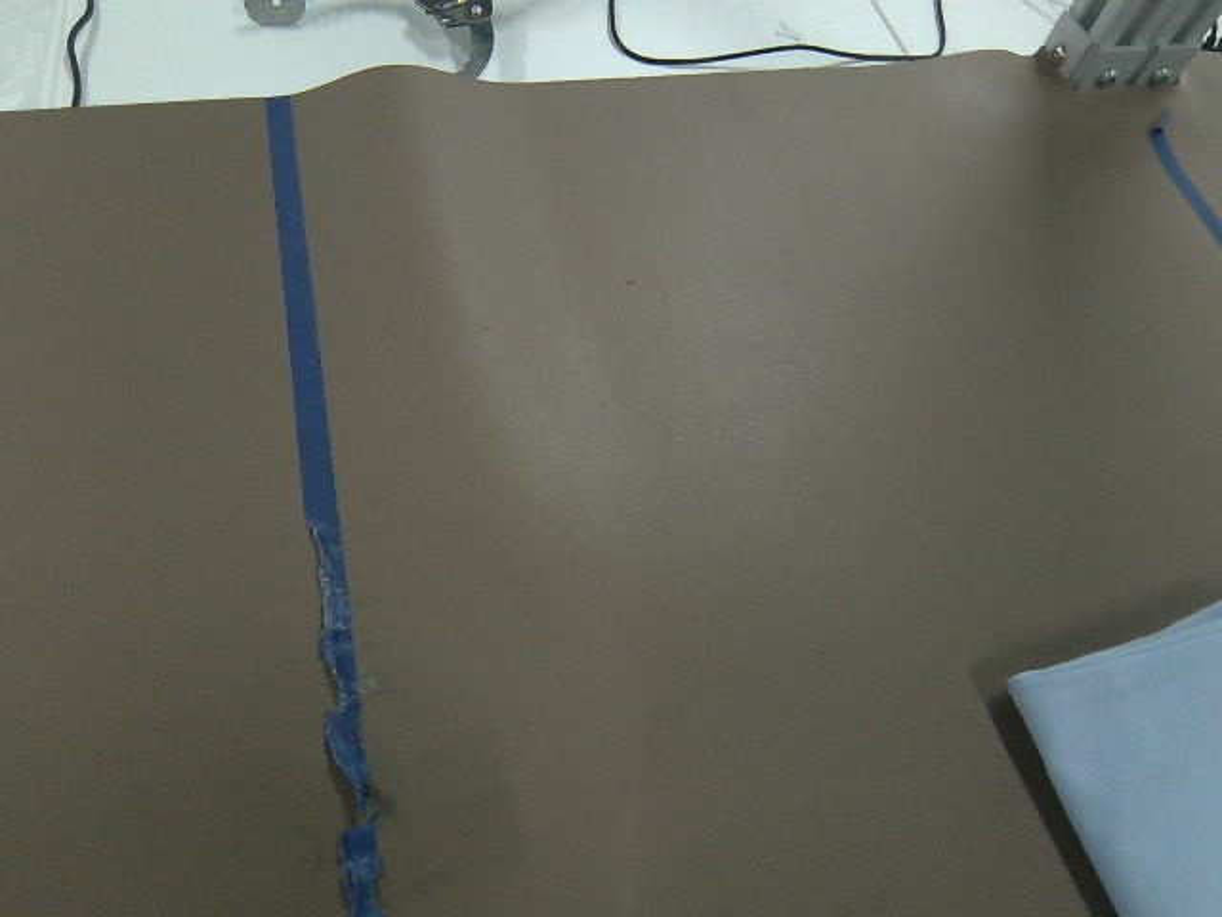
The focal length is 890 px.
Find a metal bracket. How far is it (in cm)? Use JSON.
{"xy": [1104, 42], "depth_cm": 41.1}
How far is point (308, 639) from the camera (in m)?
0.254
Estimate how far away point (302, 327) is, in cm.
30.7
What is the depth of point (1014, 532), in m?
0.303
